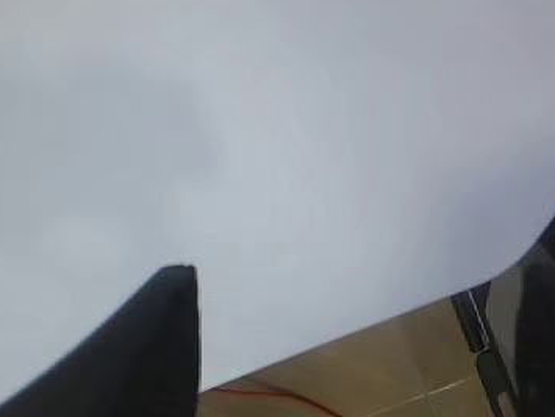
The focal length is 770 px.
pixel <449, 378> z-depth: 108.5 centimeters
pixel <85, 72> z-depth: 29.6 centimeters
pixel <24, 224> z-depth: 31.2 centimeters
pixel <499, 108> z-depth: 27.6 centimeters
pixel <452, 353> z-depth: 107.7 centimeters
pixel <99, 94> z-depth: 29.7 centimeters
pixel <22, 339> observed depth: 32.2 centimeters
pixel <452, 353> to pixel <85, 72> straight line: 87.8 centimeters
